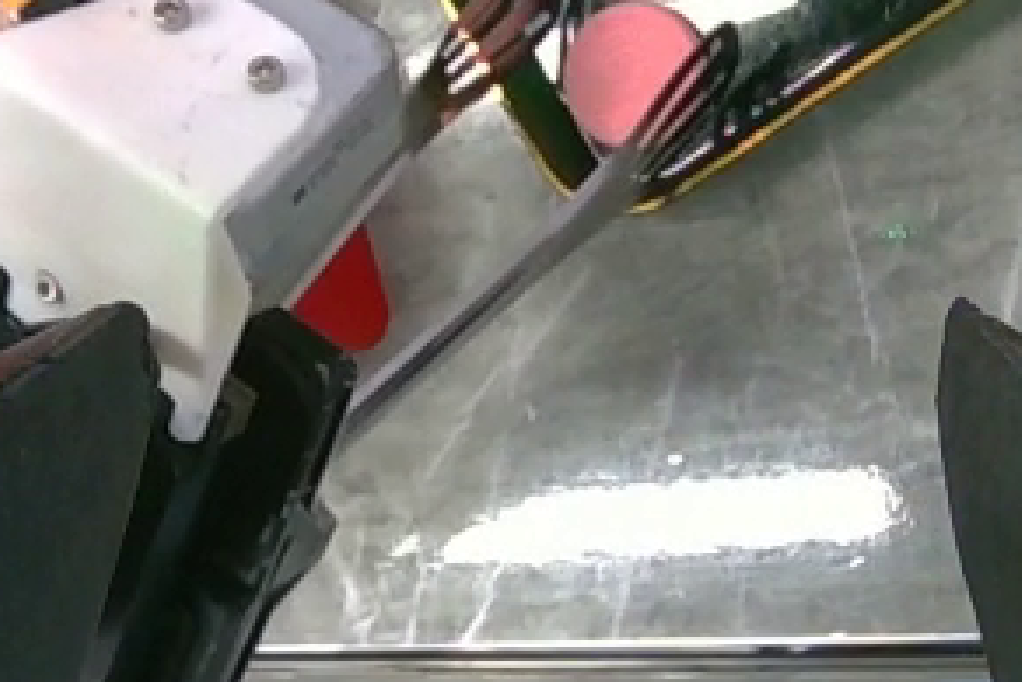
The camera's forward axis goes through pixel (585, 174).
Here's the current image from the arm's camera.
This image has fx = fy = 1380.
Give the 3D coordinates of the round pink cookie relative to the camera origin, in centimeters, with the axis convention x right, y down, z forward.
[1.5, -3.6, 41.2]
